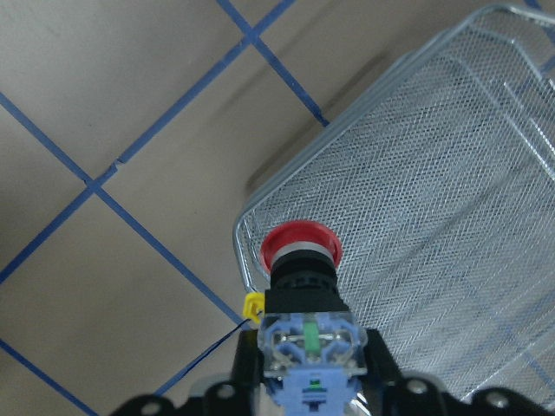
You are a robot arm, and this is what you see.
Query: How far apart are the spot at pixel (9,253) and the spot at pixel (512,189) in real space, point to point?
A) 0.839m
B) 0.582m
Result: B
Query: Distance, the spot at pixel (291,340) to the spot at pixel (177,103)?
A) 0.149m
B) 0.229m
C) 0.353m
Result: C
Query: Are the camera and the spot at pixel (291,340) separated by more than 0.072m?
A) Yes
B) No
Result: A
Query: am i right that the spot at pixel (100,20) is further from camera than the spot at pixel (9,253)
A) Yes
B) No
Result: B
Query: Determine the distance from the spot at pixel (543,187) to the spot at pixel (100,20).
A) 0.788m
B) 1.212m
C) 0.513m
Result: C
